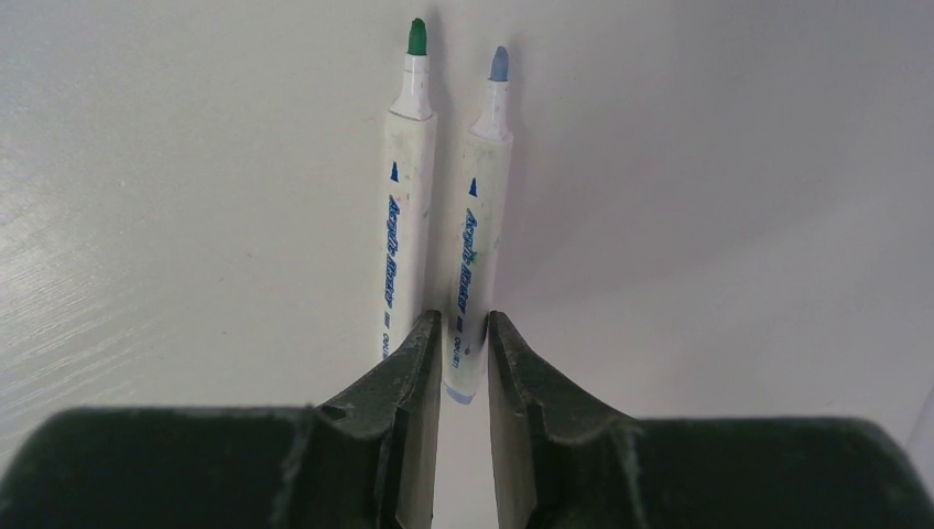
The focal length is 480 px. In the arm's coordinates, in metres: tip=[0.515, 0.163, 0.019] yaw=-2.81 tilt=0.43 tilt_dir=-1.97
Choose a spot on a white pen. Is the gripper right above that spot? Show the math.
White pen: at (488, 143)
Spot straight below the gripper: (465, 318)
Offset right in the image ≈ 0.007 m
Offset up in the image ≈ 0.055 m
Image right, in the arm's axes = (cos(yaw), sin(yaw)) = (cos(-2.81), sin(-2.81)) = (-0.946, -0.326)
Image up, in the arm's axes = (-sin(yaw), cos(yaw)) = (0.326, -0.946)
Move = offset right * image right + offset up * image up = 0.007 * (-0.946, -0.326) + 0.055 * (0.326, -0.946) = (0.011, -0.054) m
Target = tip + move = (0.515, 0.163) + (0.011, -0.054) = (0.526, 0.109) m
Length of the move = sqrt(0.011^2 + (-0.054)^2) = 0.055 m
Lined up (within 0.02 m)? 0.055 >= 0.02, so no
